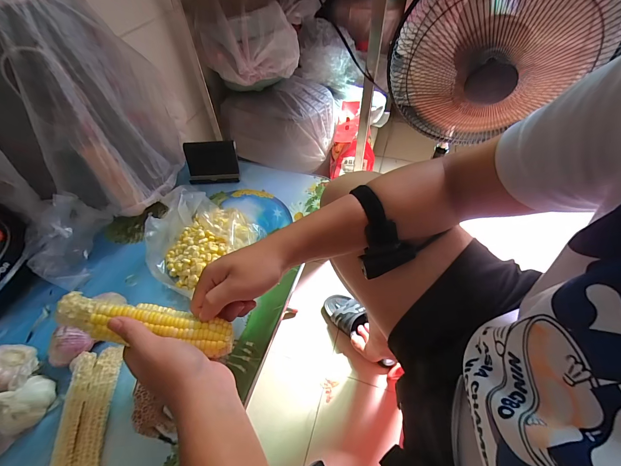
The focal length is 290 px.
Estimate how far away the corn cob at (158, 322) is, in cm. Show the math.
Edges: (56, 311), (233, 339)
True span: about 18.8 cm
Span in the image = sqrt((233 - 56)^2 + (339 - 311)^2) = 179 px
Depth = focal length * true span / span in the image = 290 * 18.8 / 179 = 30.5 cm
